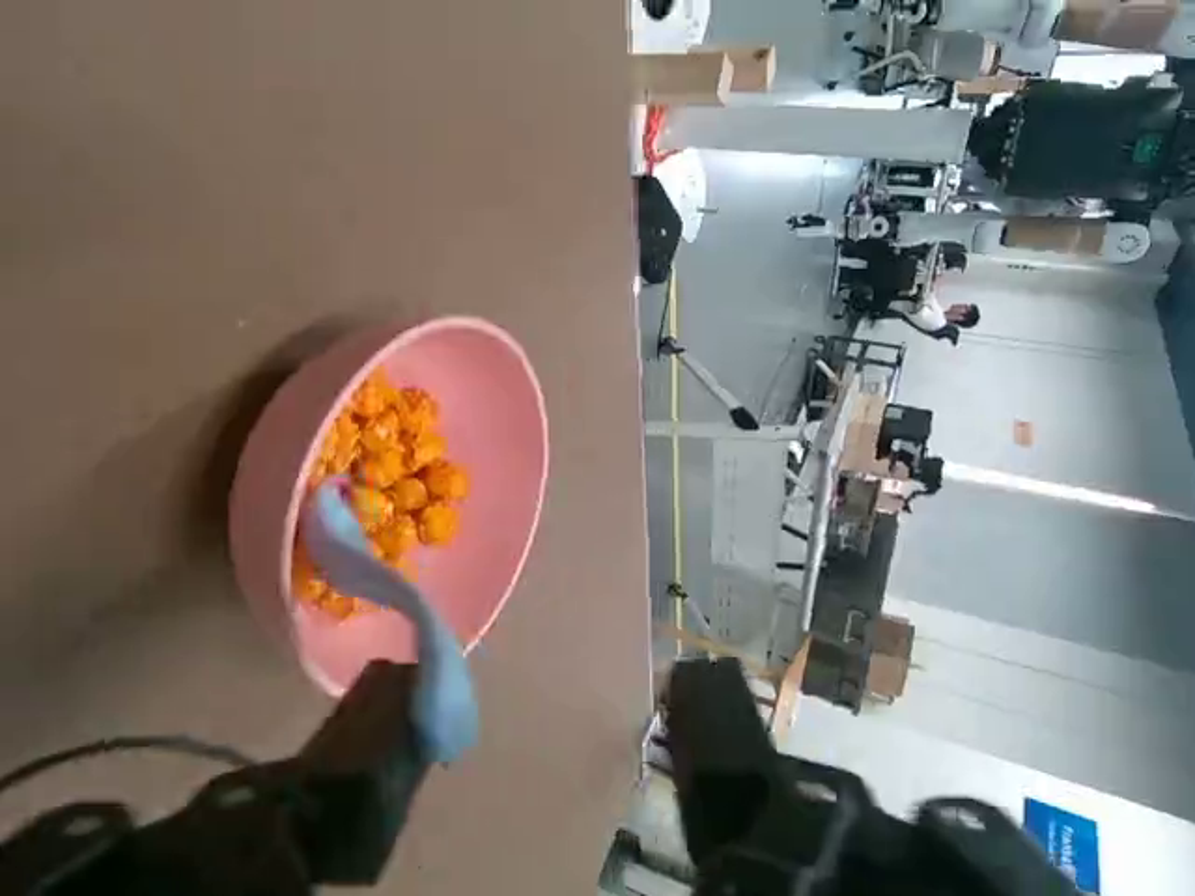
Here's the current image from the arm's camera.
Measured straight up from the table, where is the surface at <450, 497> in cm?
3.1 cm.
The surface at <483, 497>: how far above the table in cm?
3.7 cm.
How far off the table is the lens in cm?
20.0 cm.
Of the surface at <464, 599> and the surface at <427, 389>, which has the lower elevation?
The surface at <427, 389>.
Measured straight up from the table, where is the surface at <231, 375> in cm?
0.0 cm.
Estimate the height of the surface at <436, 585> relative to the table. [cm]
3.3 cm.
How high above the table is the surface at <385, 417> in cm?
2.1 cm.
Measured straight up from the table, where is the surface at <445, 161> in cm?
0.0 cm.
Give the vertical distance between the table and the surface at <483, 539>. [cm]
4.1 cm.
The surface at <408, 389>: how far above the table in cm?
2.0 cm.
